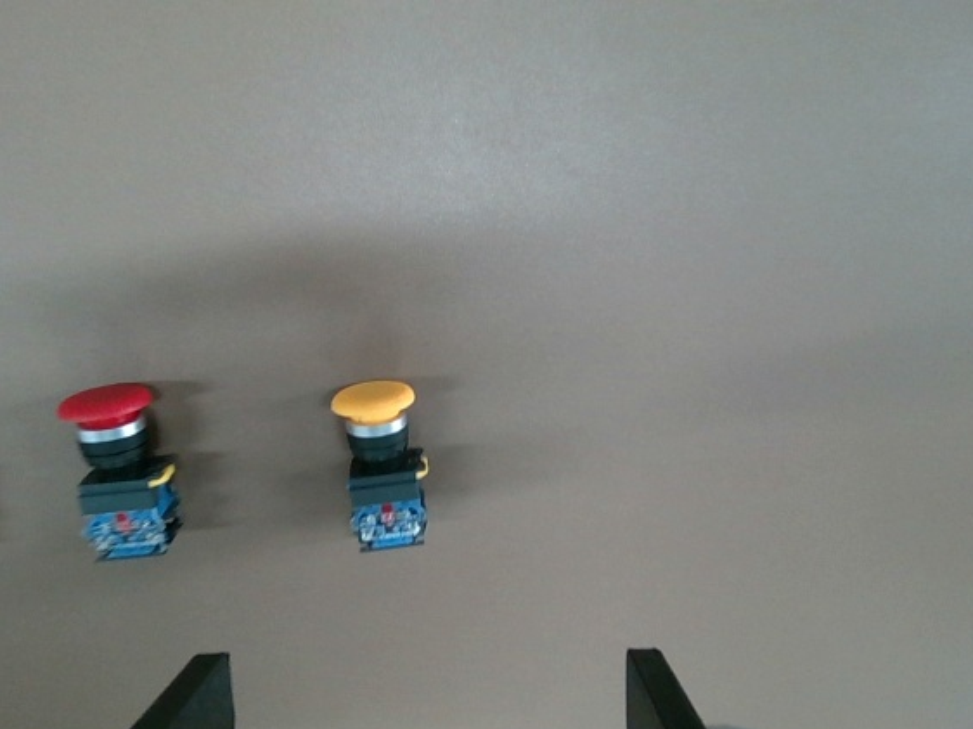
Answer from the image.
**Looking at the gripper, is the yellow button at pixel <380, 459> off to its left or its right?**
left

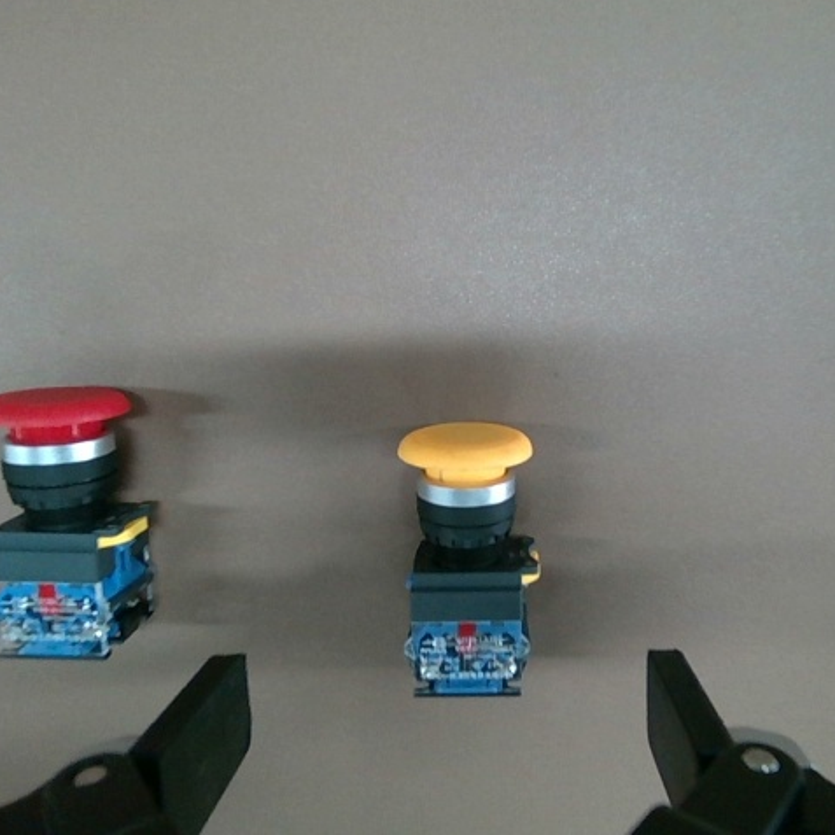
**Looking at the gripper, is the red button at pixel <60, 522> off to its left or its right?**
left

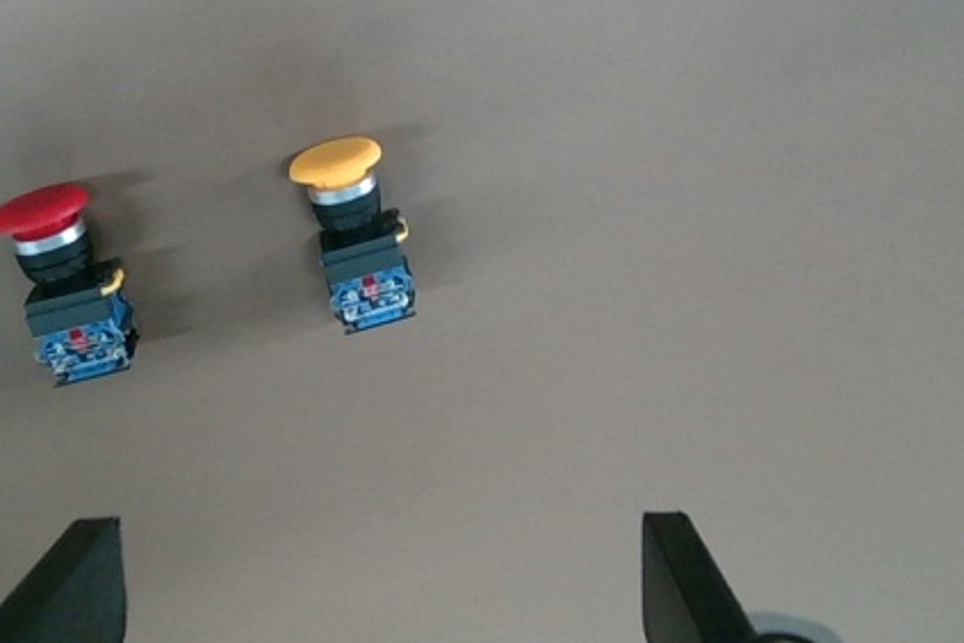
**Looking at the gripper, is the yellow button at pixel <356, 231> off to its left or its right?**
left

